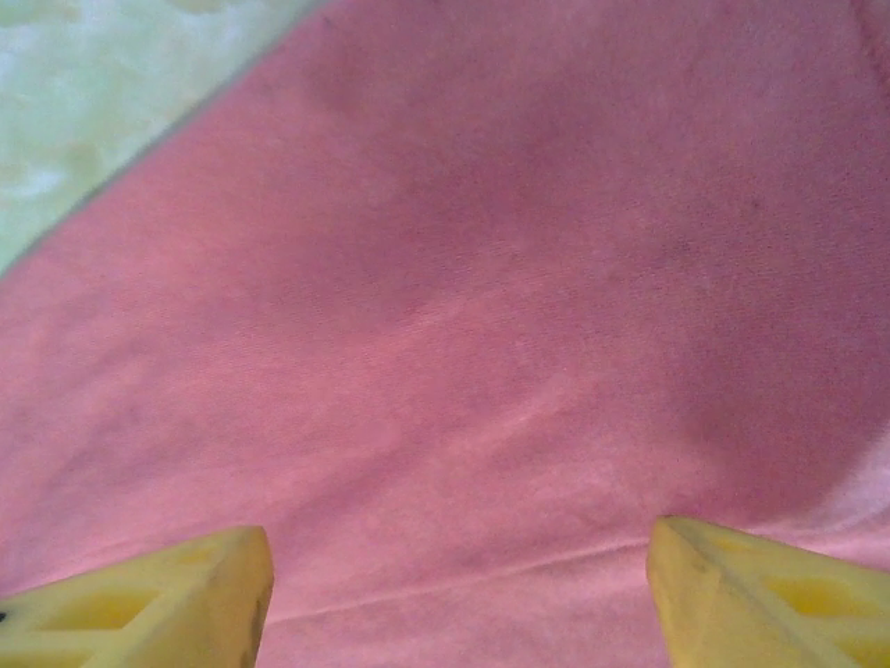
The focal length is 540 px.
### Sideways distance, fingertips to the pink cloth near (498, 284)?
9 mm to the right

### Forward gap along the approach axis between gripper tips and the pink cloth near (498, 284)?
Around 45 mm

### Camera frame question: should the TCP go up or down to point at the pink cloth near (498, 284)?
Up

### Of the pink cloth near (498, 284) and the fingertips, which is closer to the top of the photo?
The pink cloth near (498, 284)

